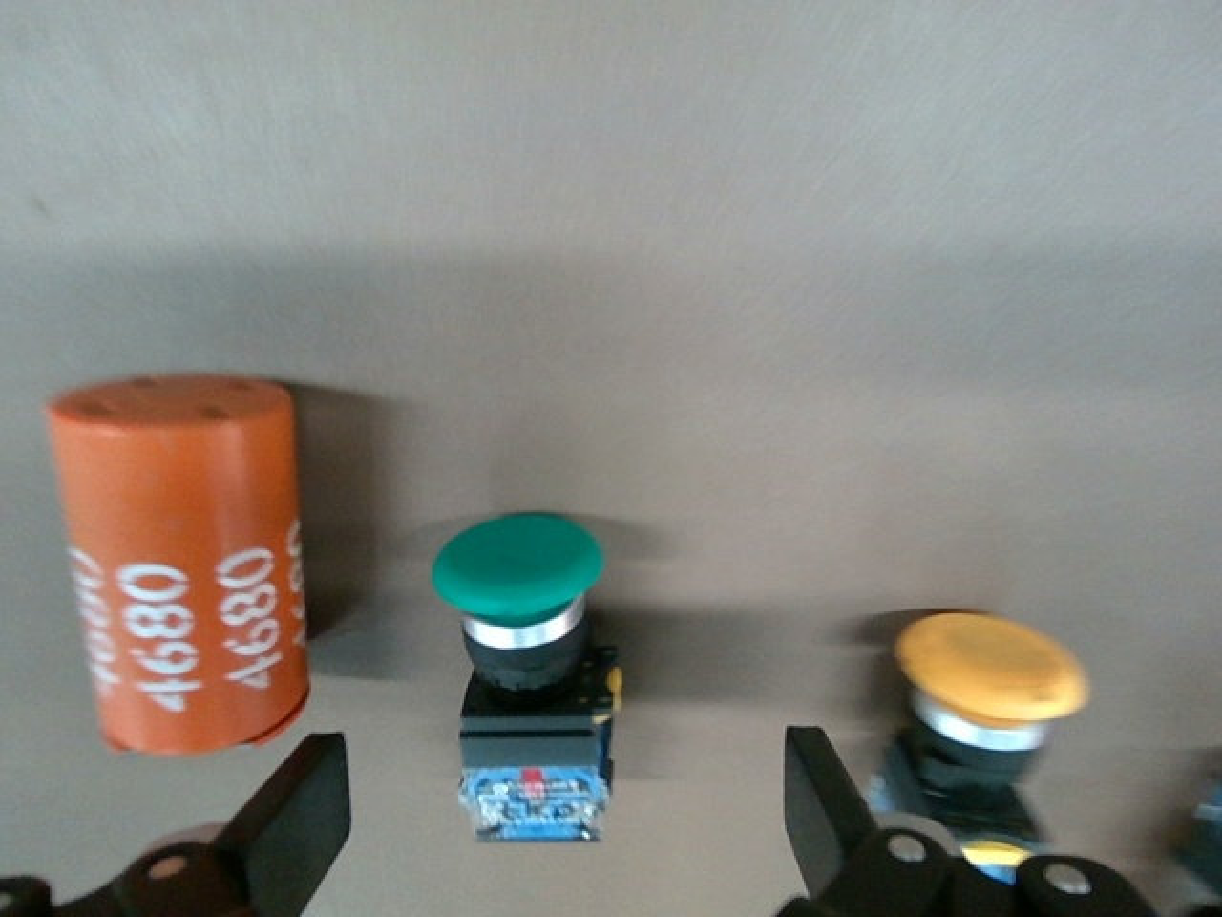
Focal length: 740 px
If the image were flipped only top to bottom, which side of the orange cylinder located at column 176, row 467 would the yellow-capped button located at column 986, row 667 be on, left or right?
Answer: Right.
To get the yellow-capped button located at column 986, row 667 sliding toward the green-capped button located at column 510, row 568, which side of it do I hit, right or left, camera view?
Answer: Right.
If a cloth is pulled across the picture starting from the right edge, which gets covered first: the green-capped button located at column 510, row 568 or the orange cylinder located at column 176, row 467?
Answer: The green-capped button.
